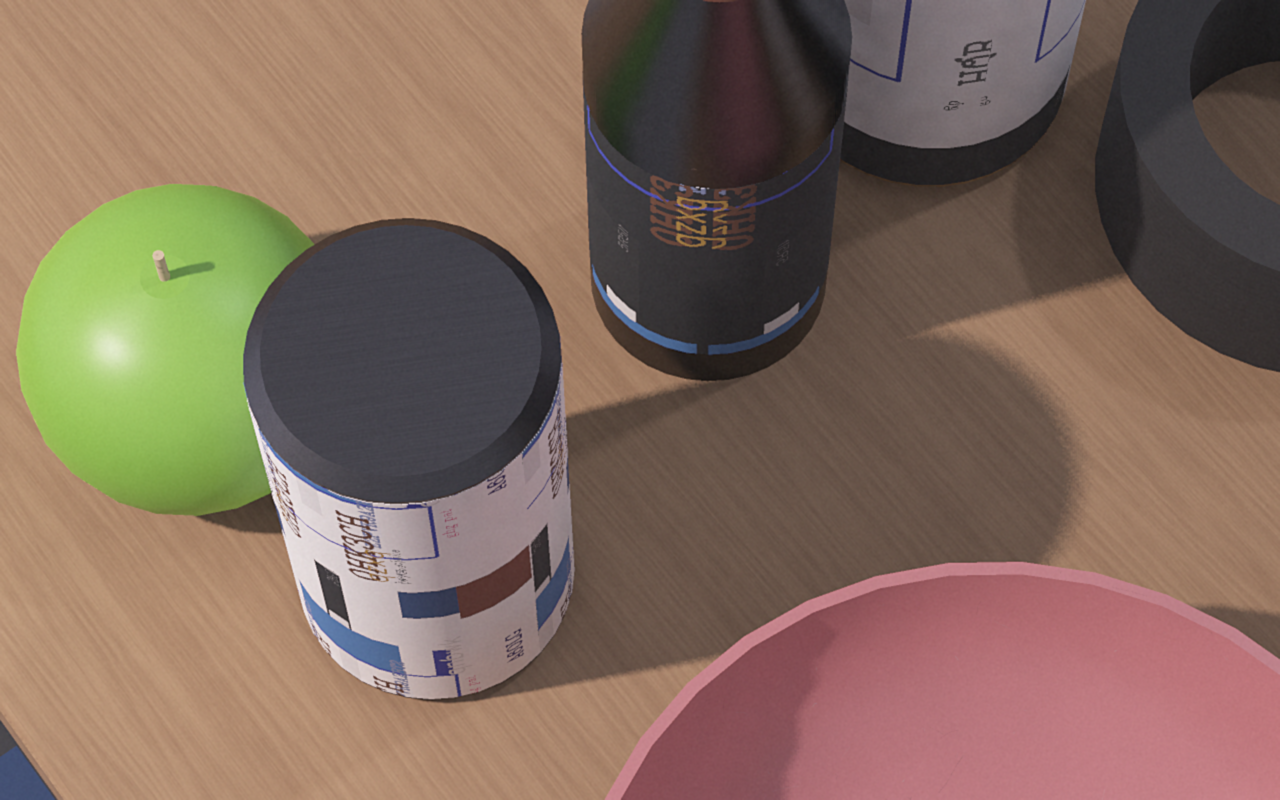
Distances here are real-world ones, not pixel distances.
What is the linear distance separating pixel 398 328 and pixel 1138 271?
8.72 inches

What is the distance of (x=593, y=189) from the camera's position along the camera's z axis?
72.0cm

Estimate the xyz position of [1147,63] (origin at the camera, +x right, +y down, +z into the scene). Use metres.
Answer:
(0.124, -0.082, 0.751)

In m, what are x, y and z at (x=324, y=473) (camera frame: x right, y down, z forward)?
(-0.064, 0.015, 0.625)

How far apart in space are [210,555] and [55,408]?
0.06 meters

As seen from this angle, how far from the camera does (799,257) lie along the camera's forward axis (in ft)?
2.38

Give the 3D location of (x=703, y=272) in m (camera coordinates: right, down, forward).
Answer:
(0.015, -0.030, 0.716)

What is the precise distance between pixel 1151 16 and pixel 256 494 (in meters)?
0.25

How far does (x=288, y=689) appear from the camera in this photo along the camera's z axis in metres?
0.73

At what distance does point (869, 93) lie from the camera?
75.5 centimetres

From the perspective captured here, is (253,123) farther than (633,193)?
Yes

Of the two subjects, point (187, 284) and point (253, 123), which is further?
point (253, 123)

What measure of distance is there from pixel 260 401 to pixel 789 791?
0.526 ft

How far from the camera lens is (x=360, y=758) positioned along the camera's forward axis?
72.5 centimetres

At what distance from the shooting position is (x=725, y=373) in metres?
0.76

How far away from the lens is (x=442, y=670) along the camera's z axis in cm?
71.0

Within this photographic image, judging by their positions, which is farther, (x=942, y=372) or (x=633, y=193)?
(x=942, y=372)

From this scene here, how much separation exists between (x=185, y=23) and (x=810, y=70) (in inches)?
8.59

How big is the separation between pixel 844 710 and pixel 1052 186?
0.535 ft

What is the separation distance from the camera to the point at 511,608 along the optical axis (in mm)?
693

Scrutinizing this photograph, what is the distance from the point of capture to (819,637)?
695 millimetres
